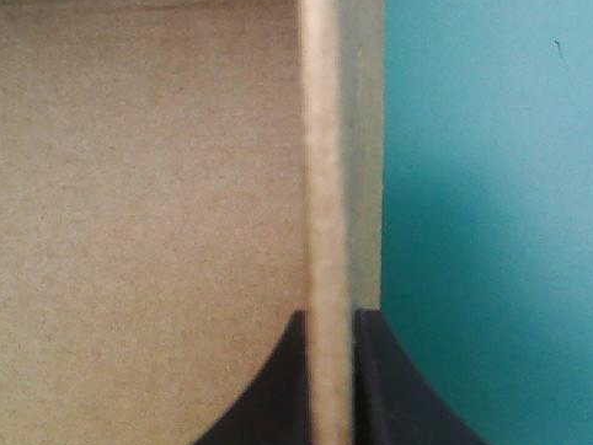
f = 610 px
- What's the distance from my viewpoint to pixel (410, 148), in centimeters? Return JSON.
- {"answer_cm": 28.2}
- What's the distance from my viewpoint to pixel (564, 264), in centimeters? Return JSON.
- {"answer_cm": 24.7}
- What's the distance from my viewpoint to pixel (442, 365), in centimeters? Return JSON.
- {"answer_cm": 26.1}
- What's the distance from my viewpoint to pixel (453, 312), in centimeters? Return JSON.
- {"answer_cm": 26.3}
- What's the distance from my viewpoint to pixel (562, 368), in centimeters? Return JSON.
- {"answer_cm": 24.2}
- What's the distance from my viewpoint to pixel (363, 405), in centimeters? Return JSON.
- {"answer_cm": 9.2}
